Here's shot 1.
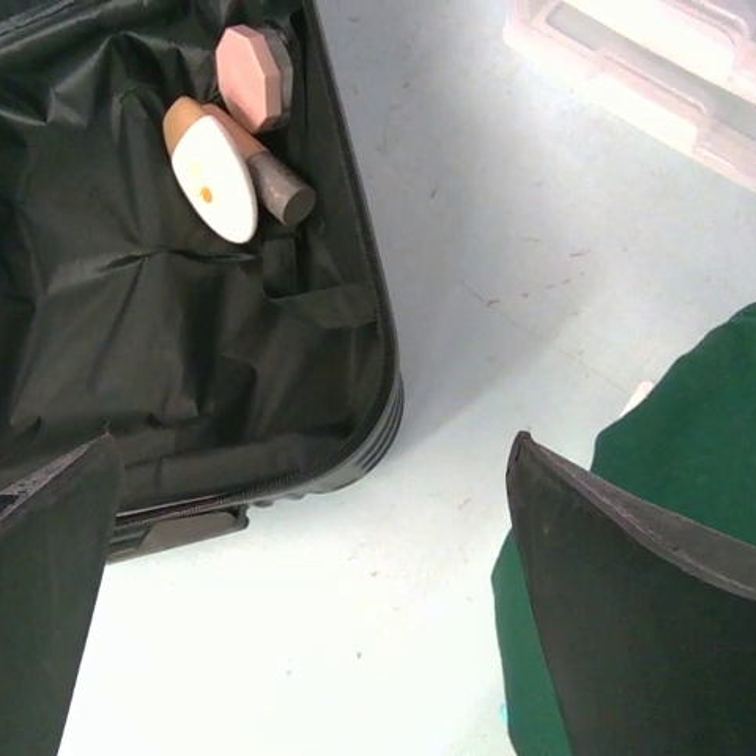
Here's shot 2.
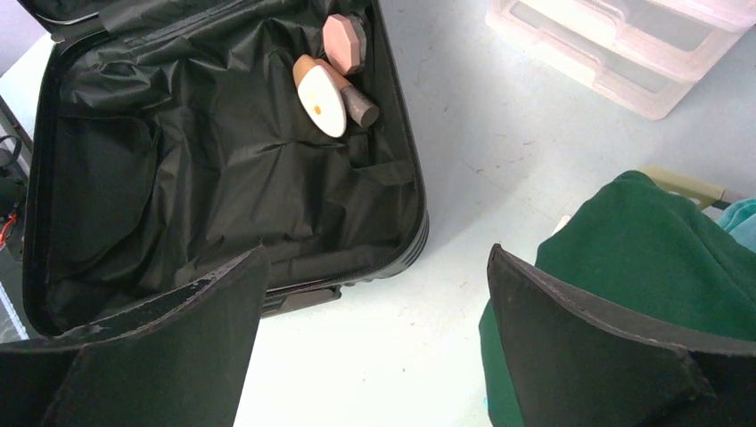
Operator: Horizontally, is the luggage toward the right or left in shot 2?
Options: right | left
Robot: left
